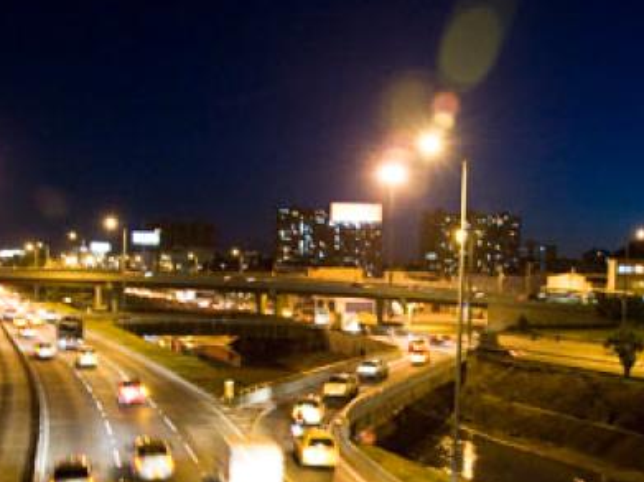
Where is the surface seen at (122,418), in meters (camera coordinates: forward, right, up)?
(43.75, -9.54, -8.57)

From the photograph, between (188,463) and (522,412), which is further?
(522,412)

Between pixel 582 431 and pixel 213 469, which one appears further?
pixel 582 431

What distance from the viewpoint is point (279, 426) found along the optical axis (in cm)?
4447

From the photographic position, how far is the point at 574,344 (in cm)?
7693

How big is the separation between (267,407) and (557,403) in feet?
66.7

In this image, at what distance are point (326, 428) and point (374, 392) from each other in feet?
55.3

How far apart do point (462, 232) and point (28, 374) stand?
4216cm

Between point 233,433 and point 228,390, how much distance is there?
1098cm

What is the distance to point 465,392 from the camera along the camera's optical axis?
69513 mm

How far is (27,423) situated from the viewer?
41586mm

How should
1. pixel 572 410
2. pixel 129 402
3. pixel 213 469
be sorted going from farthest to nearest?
pixel 572 410 → pixel 129 402 → pixel 213 469

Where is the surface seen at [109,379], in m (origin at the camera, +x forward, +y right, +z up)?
(59.57, -13.81, -9.06)

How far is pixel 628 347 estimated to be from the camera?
57.6 meters

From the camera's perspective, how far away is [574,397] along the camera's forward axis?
58.5 m

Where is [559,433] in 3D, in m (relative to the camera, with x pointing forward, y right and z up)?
(54.72, 14.51, -11.80)

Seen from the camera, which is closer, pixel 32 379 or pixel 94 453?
pixel 94 453

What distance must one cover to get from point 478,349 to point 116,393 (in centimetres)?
3451

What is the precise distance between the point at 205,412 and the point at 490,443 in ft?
64.8

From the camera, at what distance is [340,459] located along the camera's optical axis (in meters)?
34.6

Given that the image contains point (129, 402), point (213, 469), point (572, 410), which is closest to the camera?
point (213, 469)

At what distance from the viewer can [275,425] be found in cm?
4497

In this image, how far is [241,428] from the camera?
4242cm
